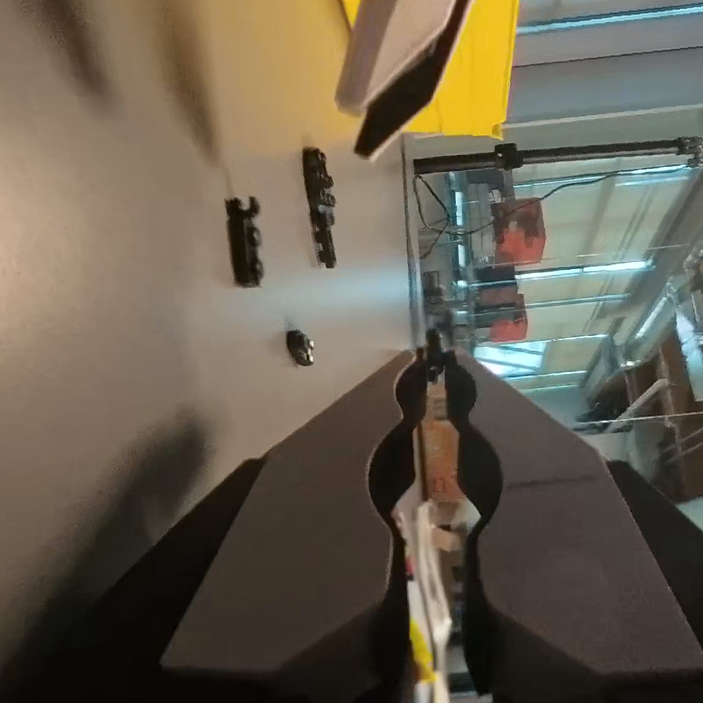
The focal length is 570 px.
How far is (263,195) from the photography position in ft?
0.595

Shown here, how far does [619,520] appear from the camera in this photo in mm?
76

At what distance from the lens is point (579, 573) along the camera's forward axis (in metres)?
0.069

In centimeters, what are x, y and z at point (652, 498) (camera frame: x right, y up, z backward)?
(4.7, -2.3, -8.0)

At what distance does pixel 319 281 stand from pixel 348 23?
22.7 centimetres

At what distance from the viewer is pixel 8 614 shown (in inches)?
2.79

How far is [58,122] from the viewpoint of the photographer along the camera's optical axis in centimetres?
9.4

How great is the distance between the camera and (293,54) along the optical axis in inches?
9.27

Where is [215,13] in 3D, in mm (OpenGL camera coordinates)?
(-32, 84, -161)

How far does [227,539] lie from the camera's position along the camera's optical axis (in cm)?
8.3

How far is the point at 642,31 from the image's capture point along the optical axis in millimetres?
3251

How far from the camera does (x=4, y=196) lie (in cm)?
8.1

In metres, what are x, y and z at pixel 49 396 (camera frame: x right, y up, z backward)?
(-0.039, -0.007, -0.083)
